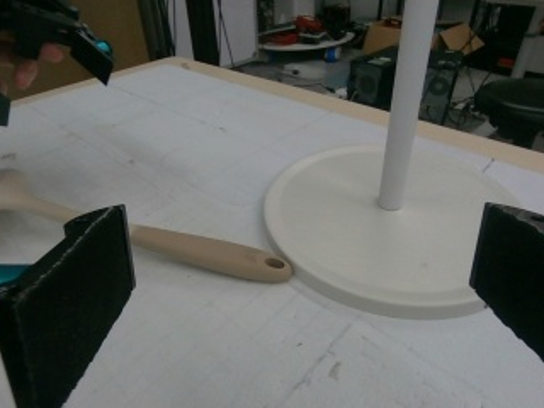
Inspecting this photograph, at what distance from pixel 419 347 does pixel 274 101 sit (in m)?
0.401

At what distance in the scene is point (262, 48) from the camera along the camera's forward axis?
9.568ft

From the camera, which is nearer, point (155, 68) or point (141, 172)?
point (141, 172)

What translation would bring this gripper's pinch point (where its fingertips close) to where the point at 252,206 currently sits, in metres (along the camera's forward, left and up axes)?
(0.216, 0.023, 0.004)

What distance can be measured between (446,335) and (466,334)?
0.48 inches

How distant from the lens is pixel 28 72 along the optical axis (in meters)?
0.289

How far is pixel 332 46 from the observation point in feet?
9.737

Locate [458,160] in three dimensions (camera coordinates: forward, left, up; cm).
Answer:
(35.9, -17.9, 4.2)

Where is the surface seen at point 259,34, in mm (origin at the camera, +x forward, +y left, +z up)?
(2918, 103, 1342)

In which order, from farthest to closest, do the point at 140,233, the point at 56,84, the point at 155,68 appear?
the point at 56,84 → the point at 155,68 → the point at 140,233

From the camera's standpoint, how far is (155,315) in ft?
0.779

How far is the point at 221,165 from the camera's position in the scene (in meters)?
0.389

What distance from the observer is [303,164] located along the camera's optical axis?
363 millimetres

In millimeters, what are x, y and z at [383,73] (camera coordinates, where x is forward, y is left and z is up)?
(1634, -488, 572)

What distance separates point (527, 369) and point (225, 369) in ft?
0.543

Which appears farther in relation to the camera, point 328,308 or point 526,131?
point 526,131

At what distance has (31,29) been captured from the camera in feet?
0.865

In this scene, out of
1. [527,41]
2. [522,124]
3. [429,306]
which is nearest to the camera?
[429,306]

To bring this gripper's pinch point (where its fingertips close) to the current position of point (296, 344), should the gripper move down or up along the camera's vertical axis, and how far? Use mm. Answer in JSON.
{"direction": "down", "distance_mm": 76}

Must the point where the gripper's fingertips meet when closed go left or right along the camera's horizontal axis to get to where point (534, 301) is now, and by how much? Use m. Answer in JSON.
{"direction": "right", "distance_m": 0.046}

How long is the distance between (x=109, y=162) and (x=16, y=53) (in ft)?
0.484

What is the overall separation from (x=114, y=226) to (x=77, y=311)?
0.82 inches

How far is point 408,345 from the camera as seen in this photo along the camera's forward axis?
216mm

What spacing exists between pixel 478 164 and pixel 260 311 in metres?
0.275

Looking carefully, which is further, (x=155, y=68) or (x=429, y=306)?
(x=155, y=68)

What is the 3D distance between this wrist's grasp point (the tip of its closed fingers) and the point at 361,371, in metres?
0.133

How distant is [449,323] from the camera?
227 millimetres
